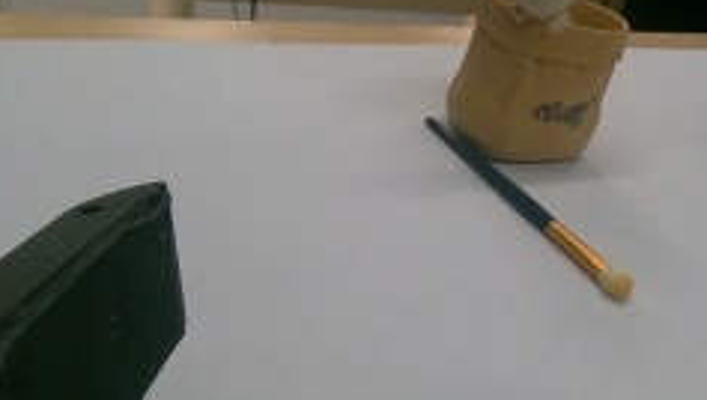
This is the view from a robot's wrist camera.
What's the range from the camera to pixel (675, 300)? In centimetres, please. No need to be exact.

Depth: 26 centimetres.

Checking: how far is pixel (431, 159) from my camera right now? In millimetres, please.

The depth is 329 millimetres.

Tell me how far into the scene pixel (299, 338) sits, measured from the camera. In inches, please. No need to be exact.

Pixel (299, 338) sits about 8 inches away.

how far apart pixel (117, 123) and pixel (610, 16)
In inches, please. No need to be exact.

About 10 inches apart.

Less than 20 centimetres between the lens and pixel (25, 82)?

No.

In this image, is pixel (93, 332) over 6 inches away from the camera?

No.

